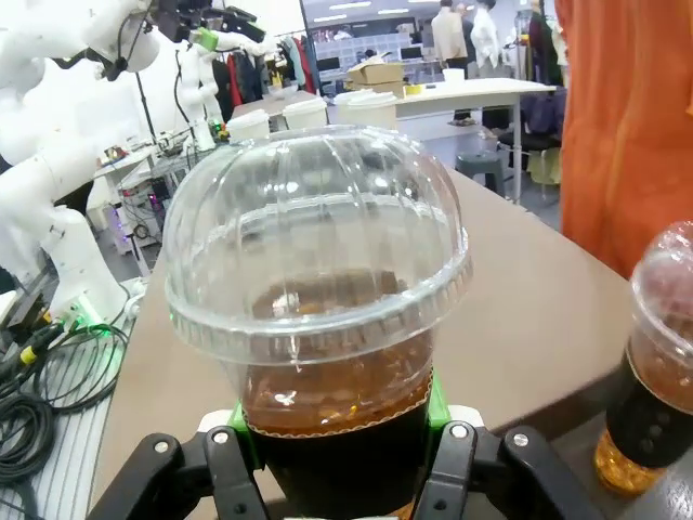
Does point x=456, y=419 sit beyond the 0.15 m mark from the camera? True or false?
=> false
Estimate the distance from the camera to point x=152, y=295. Reply in plain English.
=> Close to 0.538 m.
What's the camera's distance to point x=473, y=310? Reply in plain English.
=> Around 0.396 m.
